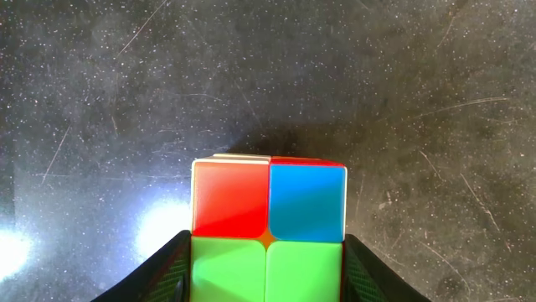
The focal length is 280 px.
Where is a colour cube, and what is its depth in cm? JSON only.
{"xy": [269, 200], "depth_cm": 8.5}
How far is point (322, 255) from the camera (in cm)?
8.3
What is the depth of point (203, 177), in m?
0.085
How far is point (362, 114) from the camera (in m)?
0.138
